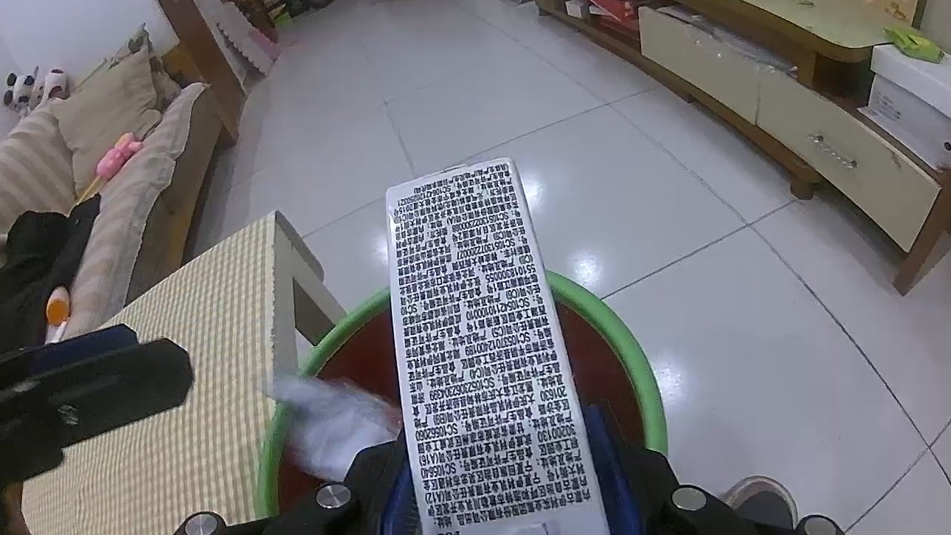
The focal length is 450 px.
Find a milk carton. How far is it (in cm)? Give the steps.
Location: (488, 393)
Opposite edges: (402, 413), (573, 374)
Span in pixels = sqrt((573 - 402)**2 + (413 - 374)**2) = 175 px
True span ~ 3.8 cm
Depth = focal length * true span / span in pixels = 450 * 3.8 / 175 = 9.8 cm
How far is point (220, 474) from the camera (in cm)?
27.7
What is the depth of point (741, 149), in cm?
100.3
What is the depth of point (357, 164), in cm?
132.7
